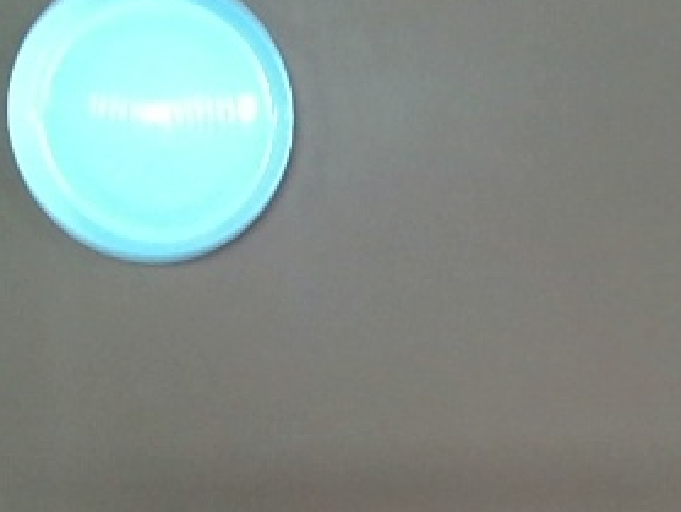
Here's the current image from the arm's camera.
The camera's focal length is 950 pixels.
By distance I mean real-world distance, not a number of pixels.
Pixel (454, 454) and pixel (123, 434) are 0.233 m apart.
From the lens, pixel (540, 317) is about 0.659 m away.
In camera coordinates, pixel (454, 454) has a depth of 0.662 m.
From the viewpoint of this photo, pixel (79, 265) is 0.660 m away.
